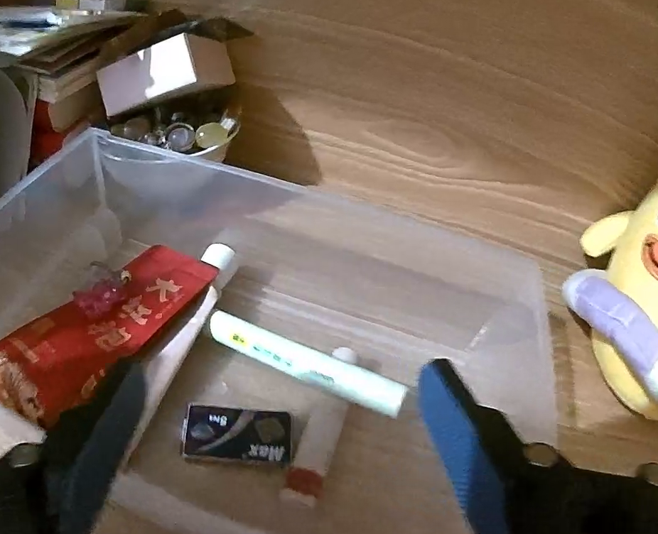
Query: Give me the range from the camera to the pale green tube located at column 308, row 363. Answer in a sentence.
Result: From where the picture was taken, the pale green tube located at column 308, row 363 is about 19.6 centimeters away.
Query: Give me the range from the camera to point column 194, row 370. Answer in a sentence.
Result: From where the picture was taken, point column 194, row 370 is about 21.4 centimeters away.
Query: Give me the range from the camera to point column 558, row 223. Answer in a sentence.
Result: From where the picture was taken, point column 558, row 223 is about 31.8 centimeters away.
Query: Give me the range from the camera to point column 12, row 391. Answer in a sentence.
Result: From where the picture was taken, point column 12, row 391 is about 14.8 centimeters away.
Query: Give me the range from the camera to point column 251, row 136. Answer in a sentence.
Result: From where the picture was taken, point column 251, row 136 is about 33.6 centimeters away.
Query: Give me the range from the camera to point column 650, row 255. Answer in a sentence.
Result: From where the picture was taken, point column 650, row 255 is about 21.0 centimeters away.
